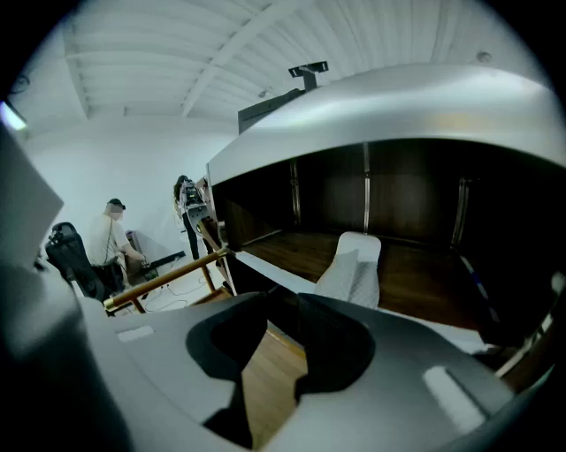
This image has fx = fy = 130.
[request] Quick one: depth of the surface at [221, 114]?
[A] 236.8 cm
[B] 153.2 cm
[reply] [A] 236.8 cm
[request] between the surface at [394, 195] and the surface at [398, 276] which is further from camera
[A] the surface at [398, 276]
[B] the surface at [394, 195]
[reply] [B] the surface at [394, 195]
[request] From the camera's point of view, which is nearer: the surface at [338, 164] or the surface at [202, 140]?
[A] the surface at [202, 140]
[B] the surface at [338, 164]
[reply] [B] the surface at [338, 164]
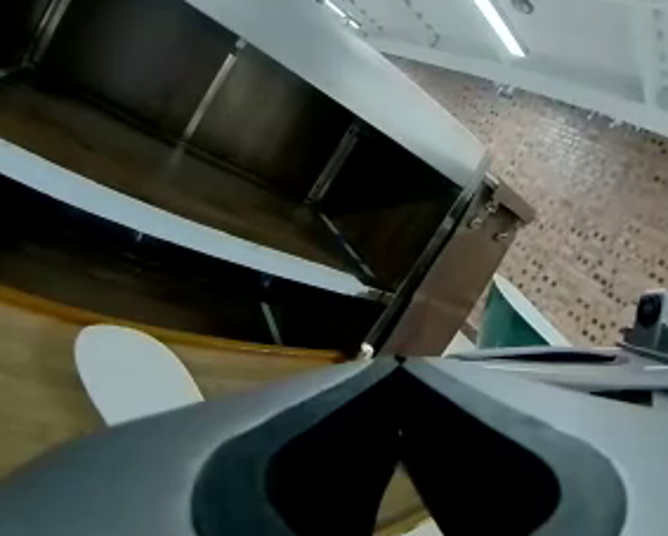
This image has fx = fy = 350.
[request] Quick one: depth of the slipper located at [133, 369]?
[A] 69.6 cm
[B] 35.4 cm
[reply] [B] 35.4 cm
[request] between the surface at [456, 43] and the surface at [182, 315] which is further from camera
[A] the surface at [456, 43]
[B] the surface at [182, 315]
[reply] [A] the surface at [456, 43]
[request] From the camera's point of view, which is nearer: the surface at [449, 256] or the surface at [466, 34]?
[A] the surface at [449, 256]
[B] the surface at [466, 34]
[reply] [A] the surface at [449, 256]
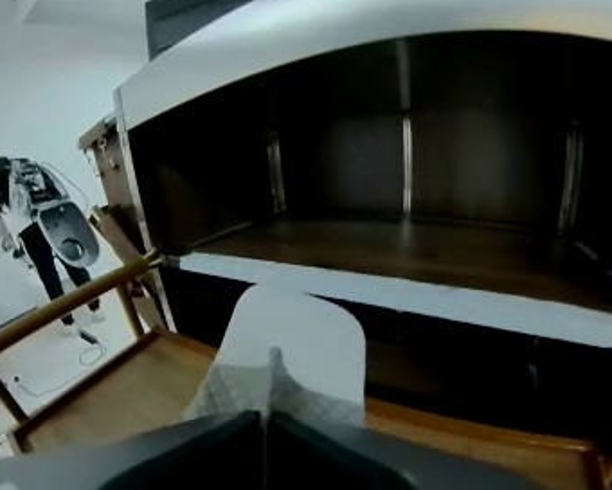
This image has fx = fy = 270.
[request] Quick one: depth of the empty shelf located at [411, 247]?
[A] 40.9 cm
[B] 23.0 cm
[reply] [A] 40.9 cm
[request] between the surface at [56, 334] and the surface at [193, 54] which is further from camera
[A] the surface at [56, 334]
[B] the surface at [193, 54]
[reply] [A] the surface at [56, 334]
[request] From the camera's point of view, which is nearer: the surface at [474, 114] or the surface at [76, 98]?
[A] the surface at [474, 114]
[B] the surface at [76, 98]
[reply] [A] the surface at [474, 114]
